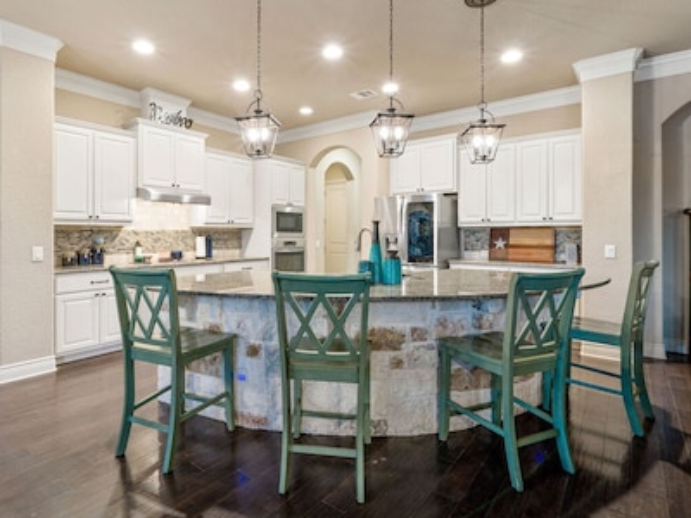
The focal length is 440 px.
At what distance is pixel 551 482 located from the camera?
2303 millimetres

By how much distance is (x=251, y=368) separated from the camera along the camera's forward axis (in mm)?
2720

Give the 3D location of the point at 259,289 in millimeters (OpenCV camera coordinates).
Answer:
(-526, 171, 2632)

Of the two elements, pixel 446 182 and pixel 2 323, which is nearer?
pixel 2 323

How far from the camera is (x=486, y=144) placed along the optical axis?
3.43m

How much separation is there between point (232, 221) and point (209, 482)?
162 inches

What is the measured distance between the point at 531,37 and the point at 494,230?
2.55 meters

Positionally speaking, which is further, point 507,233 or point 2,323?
point 507,233

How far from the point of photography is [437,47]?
394 centimetres

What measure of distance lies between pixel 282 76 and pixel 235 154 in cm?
161

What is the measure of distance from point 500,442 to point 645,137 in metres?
3.63

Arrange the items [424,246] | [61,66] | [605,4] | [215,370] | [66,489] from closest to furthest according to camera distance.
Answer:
[66,489] → [215,370] → [605,4] → [61,66] → [424,246]

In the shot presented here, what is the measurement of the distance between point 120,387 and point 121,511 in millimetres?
1696

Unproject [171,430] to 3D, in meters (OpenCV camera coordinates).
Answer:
(-0.89, 0.86, 2.24)

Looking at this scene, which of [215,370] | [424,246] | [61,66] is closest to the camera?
[215,370]

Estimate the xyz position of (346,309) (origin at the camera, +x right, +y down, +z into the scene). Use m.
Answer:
(-0.01, 0.22, 2.04)

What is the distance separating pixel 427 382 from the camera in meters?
2.72

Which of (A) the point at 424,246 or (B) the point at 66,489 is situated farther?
(A) the point at 424,246

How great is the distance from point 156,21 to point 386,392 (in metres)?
3.23

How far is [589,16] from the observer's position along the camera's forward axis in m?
3.50

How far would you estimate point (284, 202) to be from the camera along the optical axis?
6311mm

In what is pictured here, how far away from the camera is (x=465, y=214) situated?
18.3 feet

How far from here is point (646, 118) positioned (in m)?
4.59
